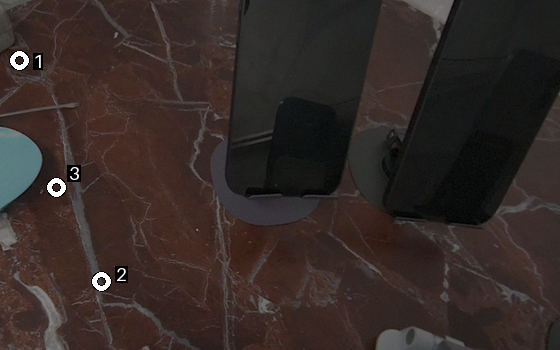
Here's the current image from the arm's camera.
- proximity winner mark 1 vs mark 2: mark 2
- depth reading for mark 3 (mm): 245
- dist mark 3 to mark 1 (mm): 145
